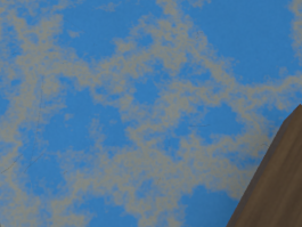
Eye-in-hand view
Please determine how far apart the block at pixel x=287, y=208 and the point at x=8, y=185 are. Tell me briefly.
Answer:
About 12.6 cm, straight-line.
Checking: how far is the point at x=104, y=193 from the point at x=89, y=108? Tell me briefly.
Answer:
About 4.5 cm.
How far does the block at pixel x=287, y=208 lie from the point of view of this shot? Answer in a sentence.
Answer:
It's 16.5 cm away.
